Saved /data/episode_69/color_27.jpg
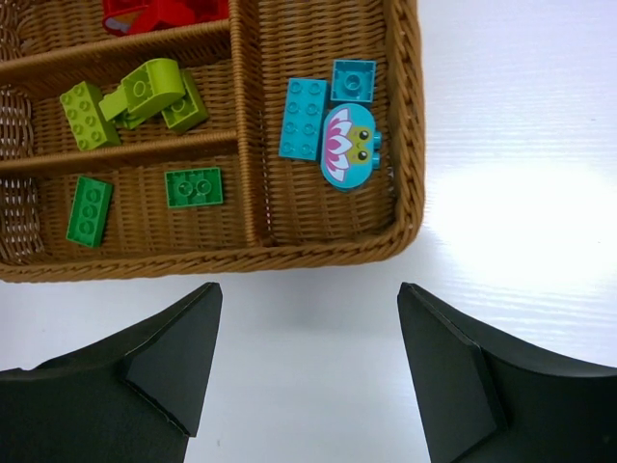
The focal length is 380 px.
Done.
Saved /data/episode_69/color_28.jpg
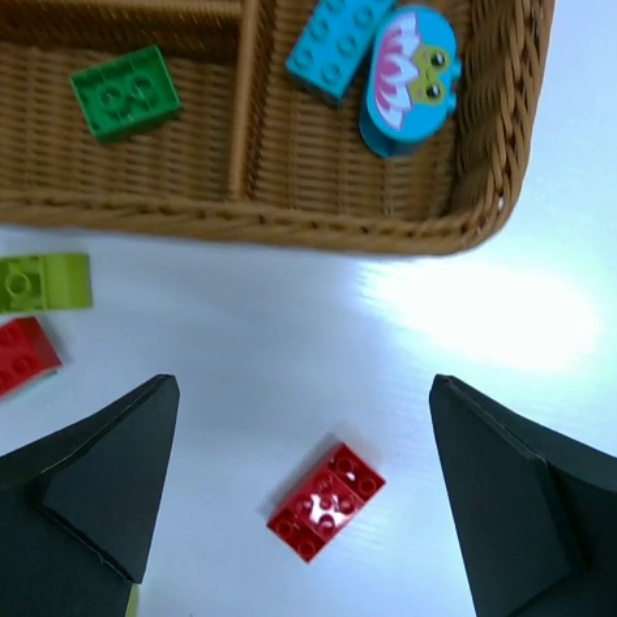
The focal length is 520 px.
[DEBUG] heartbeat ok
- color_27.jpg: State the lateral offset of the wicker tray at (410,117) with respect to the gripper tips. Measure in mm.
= right 68
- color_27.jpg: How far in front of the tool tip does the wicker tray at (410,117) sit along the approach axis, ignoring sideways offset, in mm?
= 147
